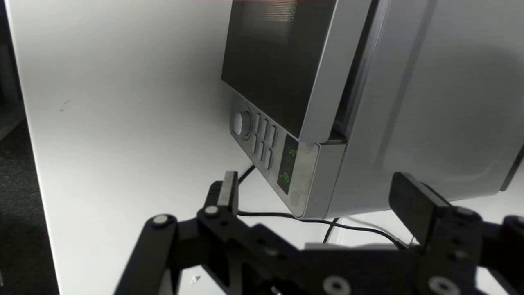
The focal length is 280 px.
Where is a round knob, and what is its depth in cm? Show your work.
Location: (242, 118)
Edge pixels: (242, 112), (242, 135)
Size in the image = 135 - 112 = 23 px
Actual size ≈ 3.0 cm
Distance from the camera = focal length · actual size / size in the image = 280 · 3.0 / 23 = 36.5 cm
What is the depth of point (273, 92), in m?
0.257
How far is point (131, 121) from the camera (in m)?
0.406
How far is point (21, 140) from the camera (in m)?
1.188
